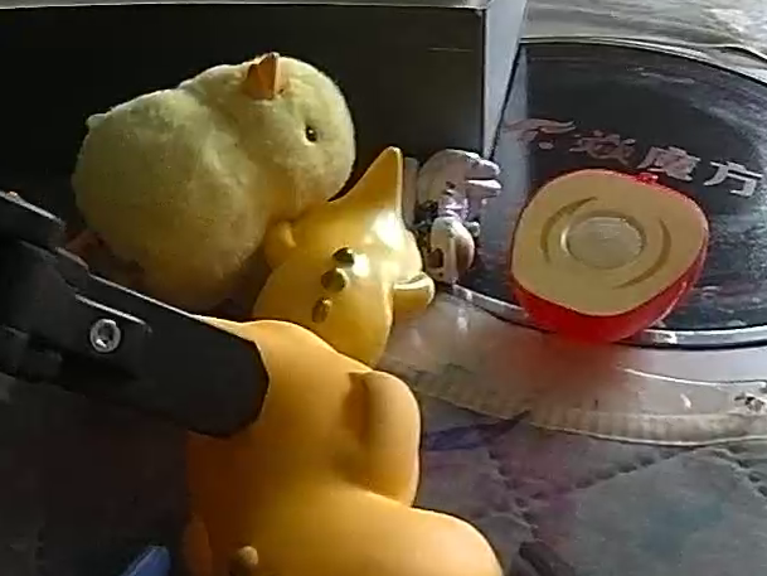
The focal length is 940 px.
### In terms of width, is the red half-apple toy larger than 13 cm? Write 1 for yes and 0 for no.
0

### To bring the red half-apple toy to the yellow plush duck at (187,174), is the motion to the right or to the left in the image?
left

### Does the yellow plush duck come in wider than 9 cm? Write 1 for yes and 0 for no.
0

